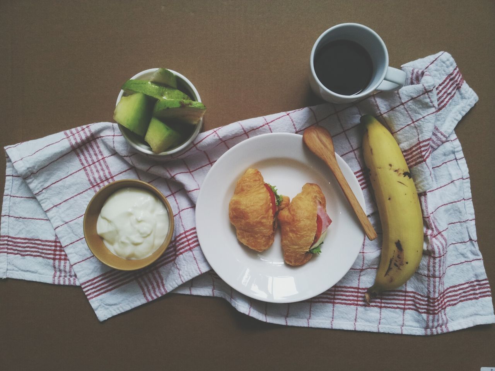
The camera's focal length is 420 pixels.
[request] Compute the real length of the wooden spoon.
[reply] 0.145 m.
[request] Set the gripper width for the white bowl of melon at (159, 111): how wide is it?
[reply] 0.095 m.
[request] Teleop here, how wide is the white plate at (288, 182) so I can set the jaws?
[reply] 0.196 m.
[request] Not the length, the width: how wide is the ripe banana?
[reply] 0.045 m.
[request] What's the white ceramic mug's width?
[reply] 0.084 m.
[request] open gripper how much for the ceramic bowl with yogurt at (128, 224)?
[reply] 0.100 m.
